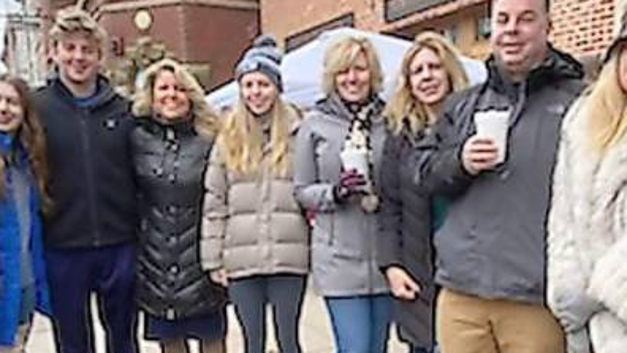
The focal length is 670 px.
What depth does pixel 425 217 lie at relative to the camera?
249 cm

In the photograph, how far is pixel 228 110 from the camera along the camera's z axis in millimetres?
3148

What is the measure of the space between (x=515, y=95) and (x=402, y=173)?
53 centimetres

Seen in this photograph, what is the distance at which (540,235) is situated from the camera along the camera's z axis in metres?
2.12

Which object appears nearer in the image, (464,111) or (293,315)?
(464,111)

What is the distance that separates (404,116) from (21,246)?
1.61 m

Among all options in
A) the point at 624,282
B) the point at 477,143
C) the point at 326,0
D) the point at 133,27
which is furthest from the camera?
the point at 133,27

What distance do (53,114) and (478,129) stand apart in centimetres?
185

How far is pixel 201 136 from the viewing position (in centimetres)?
315

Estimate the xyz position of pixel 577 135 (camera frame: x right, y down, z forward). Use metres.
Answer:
(0.75, -0.12, 1.85)

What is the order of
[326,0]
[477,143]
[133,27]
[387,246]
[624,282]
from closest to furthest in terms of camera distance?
[624,282] < [477,143] < [387,246] < [326,0] < [133,27]

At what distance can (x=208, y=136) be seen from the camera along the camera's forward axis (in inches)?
124

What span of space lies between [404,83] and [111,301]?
170 centimetres

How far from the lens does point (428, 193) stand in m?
2.38

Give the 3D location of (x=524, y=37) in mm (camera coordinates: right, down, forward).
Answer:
(685, -451, 2118)

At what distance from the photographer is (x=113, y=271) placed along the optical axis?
3.15 m

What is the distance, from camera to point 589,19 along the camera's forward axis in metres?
6.12

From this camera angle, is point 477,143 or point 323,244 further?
point 323,244

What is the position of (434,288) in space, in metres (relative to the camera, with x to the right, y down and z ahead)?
(0.48, 0.44, 2.59)

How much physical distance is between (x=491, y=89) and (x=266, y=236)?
3.95 feet

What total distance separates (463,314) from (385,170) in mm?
632

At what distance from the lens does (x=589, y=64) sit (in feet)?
8.51

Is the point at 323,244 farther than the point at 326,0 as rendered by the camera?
No
